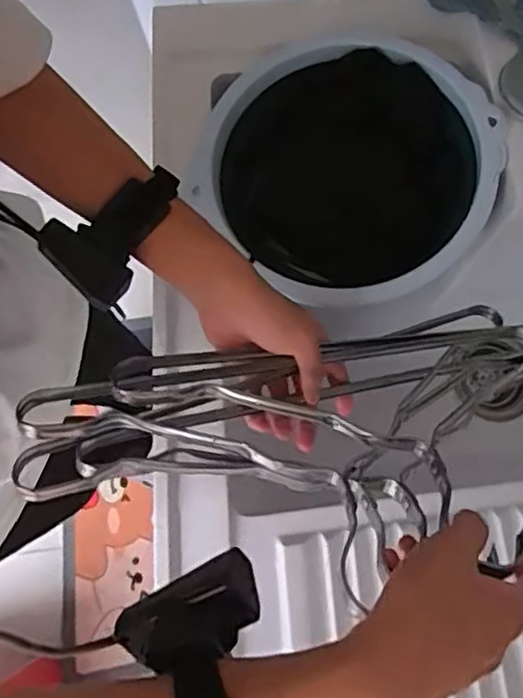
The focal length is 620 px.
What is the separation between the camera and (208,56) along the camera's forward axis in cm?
63.8

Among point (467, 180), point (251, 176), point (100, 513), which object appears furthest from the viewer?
point (100, 513)

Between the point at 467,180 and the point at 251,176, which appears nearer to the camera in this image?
the point at 467,180

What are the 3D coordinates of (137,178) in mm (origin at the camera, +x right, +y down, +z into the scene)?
(-88, -125, 440)

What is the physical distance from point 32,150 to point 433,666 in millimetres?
387

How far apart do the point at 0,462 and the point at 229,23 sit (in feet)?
1.544

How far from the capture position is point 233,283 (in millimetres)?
460

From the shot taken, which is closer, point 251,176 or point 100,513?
point 251,176

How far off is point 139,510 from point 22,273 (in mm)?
971

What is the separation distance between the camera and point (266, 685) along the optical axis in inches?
12.73

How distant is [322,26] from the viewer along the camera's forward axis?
2.012 feet

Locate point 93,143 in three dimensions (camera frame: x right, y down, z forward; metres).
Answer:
(-0.118, -0.148, 0.431)

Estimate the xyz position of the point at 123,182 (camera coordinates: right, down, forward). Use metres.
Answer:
(-0.097, -0.122, 0.441)

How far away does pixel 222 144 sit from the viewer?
641 mm

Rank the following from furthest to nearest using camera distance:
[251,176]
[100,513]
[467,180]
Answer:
[100,513]
[251,176]
[467,180]

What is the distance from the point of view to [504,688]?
1.801 feet

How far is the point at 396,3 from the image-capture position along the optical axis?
631 millimetres

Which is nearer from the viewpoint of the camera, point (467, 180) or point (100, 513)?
point (467, 180)

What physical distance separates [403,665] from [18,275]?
0.394m

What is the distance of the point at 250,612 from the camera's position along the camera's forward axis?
36.6 centimetres

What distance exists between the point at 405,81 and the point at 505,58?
108mm

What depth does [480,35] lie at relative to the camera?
1.889 feet

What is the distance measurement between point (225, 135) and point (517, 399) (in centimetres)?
46.7
